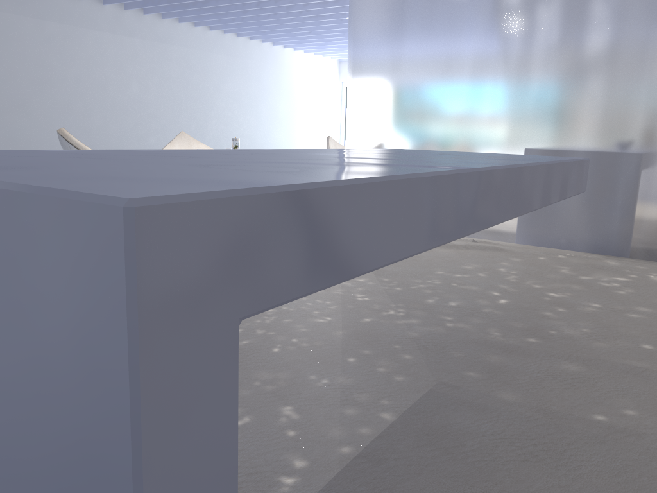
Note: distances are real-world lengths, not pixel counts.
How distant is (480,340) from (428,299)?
266 millimetres

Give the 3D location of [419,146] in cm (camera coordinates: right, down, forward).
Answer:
(39, -42, 242)

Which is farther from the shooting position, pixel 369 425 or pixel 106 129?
pixel 106 129

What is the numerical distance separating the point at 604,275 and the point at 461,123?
927 millimetres

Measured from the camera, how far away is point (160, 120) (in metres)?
9.16

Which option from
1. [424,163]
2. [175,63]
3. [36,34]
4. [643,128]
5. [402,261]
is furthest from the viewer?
[175,63]

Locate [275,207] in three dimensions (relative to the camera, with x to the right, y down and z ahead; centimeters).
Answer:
(-3, -2, 29)

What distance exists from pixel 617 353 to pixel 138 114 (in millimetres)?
8776

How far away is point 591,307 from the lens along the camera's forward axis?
133cm

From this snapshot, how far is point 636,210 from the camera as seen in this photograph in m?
2.06

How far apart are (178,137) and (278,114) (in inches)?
250

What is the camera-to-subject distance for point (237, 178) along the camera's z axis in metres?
0.33

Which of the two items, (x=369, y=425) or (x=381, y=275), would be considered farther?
(x=381, y=275)

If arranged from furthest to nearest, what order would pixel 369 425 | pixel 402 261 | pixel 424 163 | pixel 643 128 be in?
pixel 643 128
pixel 402 261
pixel 369 425
pixel 424 163

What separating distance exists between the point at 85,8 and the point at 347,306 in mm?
8147

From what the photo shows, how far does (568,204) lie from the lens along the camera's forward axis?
216 centimetres

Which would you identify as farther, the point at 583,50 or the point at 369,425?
the point at 583,50

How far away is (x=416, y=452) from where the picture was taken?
2.25ft

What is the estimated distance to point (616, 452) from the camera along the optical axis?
0.70 metres

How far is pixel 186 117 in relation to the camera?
9595 mm

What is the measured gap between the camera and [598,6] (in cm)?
202

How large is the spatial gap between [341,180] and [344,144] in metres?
13.6

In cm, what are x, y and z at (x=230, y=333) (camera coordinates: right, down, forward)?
(-5, 4, 27)
